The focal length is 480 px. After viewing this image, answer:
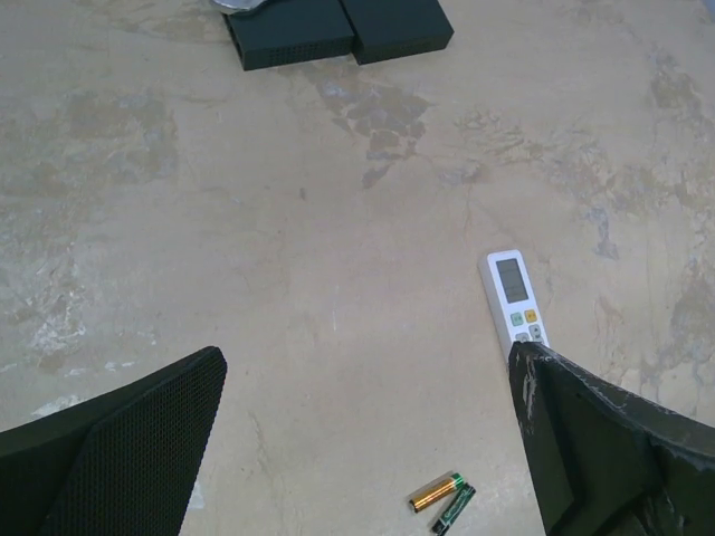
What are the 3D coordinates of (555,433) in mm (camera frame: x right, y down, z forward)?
(46, 39, 108)

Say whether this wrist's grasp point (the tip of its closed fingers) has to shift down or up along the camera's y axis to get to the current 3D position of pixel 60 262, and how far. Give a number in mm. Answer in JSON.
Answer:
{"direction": "up", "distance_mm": 29}

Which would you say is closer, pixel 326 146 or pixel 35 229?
pixel 35 229

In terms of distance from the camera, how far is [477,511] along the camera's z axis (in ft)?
1.174

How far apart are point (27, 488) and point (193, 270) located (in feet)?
1.002

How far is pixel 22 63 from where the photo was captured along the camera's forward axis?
0.379 meters

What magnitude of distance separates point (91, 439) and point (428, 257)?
0.347 meters

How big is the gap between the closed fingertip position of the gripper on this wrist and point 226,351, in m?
0.229

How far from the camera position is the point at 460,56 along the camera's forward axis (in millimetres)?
485

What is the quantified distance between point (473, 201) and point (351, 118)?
0.437ft

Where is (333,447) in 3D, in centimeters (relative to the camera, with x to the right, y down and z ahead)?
(-1.7, 13.0, 34.9)

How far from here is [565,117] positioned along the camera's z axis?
1.629 feet

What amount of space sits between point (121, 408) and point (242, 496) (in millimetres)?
267

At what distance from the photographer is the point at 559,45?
0.527 meters

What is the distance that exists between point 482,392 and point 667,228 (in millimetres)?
291

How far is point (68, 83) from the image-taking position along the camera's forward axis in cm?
38.3

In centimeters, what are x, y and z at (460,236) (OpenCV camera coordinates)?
(9.3, -2.8, 42.4)

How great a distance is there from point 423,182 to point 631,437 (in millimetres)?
372

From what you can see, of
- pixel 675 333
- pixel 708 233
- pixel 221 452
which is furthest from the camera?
pixel 708 233

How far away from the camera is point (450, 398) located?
38.0 cm

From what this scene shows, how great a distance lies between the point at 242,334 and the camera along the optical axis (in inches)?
14.10

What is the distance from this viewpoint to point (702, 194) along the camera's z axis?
51.5cm

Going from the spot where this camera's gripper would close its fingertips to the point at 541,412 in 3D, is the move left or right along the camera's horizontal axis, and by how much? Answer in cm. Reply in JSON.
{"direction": "right", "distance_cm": 4.2}

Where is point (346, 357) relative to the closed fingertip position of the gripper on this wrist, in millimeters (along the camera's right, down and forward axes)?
(-12, 43, 222)

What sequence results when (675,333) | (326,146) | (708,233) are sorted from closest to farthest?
(326,146)
(675,333)
(708,233)

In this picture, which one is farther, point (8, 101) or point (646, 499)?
point (8, 101)

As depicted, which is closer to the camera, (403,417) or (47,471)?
(47,471)
